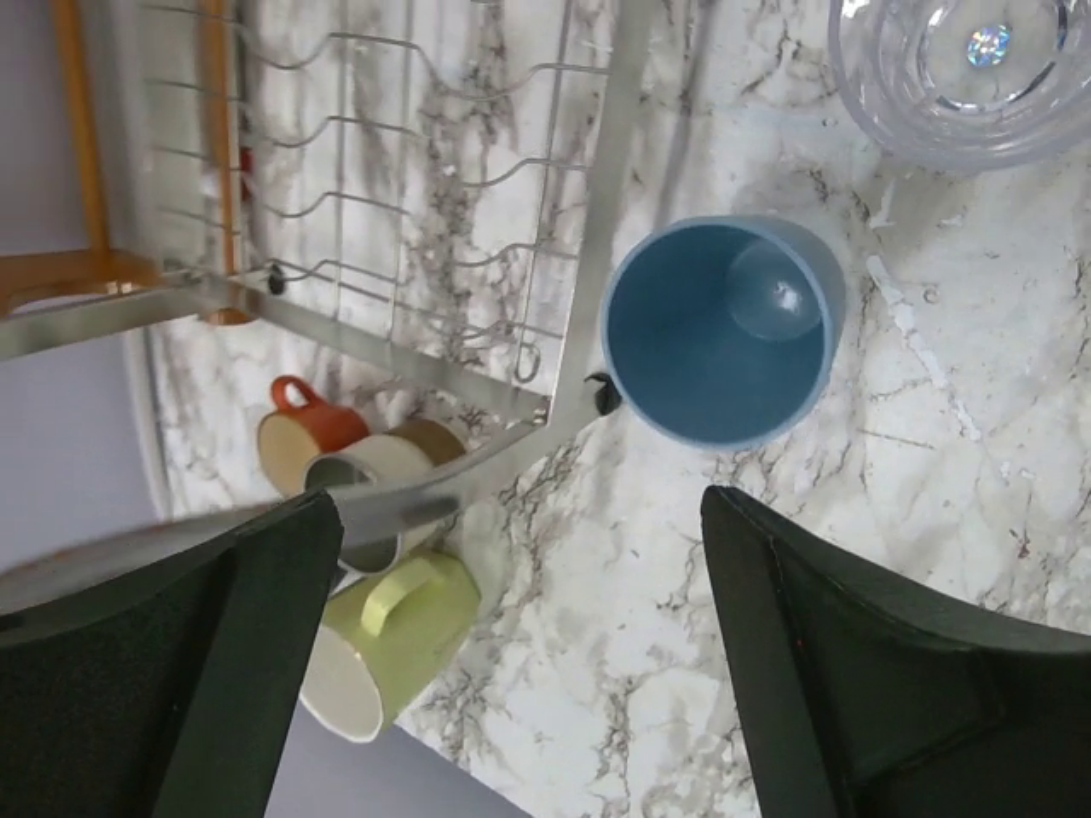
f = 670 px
- the yellow mug near <396, 626> width (inches): 3.0
- camera proximity the orange mug near <316, 426> vs the light blue cup: light blue cup
- the yellow mug near <396, 626> real-world length (inches): 5.1
